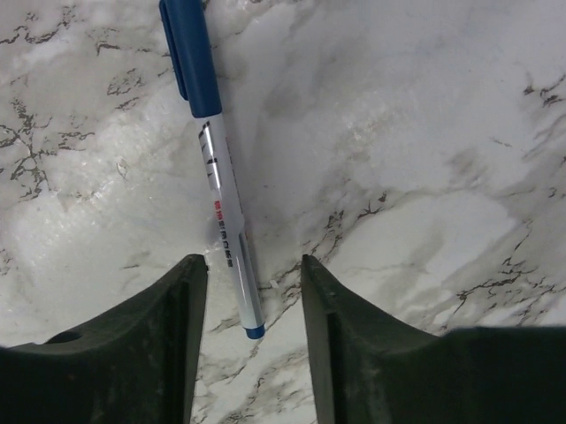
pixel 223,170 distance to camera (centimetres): 14.5
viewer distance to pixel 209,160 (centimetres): 14.3
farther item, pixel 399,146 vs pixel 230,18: pixel 399,146
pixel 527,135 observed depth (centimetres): 15.4
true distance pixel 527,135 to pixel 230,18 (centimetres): 12.2
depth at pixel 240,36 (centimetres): 13.2
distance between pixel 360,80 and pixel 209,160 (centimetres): 6.3
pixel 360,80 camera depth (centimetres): 14.1
